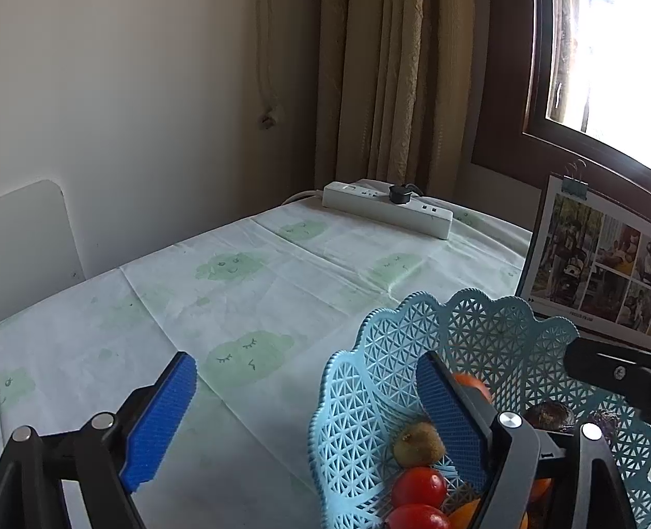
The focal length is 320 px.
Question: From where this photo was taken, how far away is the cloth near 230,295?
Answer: Depth: 26.0 centimetres.

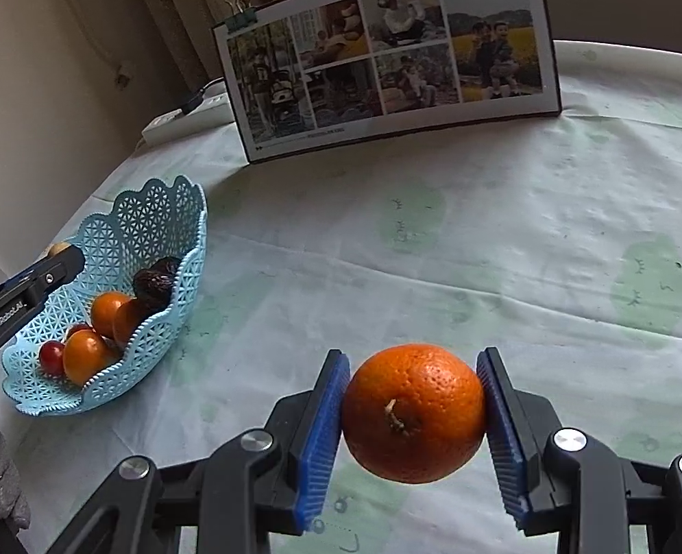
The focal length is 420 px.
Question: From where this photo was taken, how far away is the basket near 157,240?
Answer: Depth: 34.0 centimetres.

